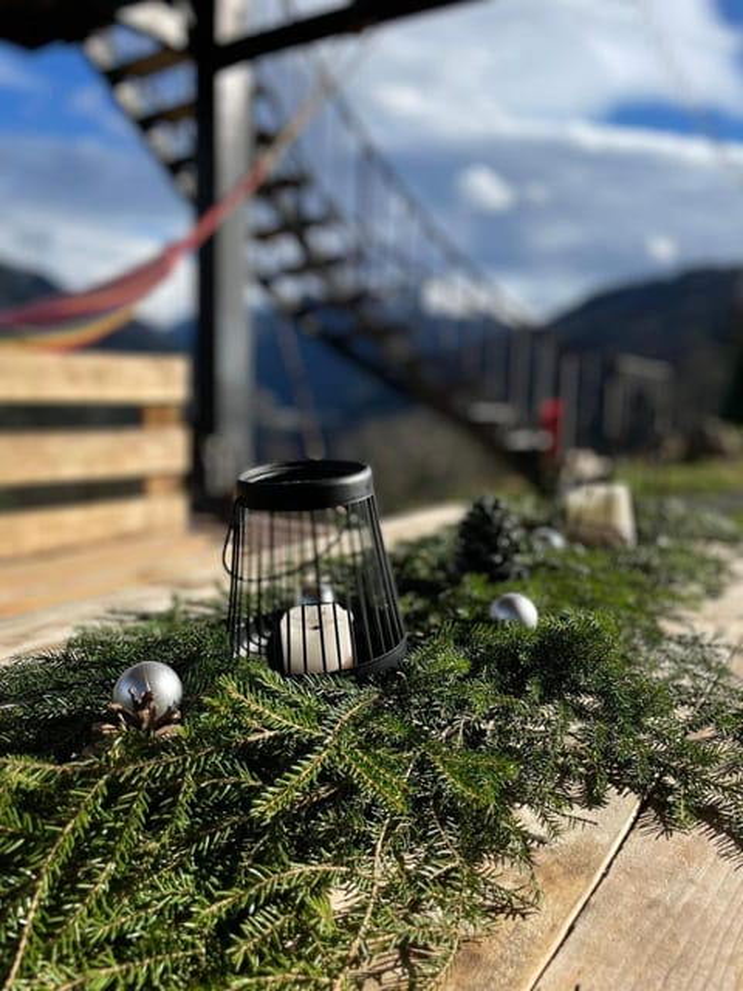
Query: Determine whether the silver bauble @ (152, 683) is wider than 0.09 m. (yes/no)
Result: No.
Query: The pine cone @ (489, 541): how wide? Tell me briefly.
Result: 0.078 m or so.
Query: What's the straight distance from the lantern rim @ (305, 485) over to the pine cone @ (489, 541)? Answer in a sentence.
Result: It comes to 0.423 m.
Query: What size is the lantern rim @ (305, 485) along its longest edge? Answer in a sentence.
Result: It's 0.111 m long.
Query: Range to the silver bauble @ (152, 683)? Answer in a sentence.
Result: That's 0.971 m.
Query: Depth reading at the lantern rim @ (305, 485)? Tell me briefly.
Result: Maybe 1.010 m.
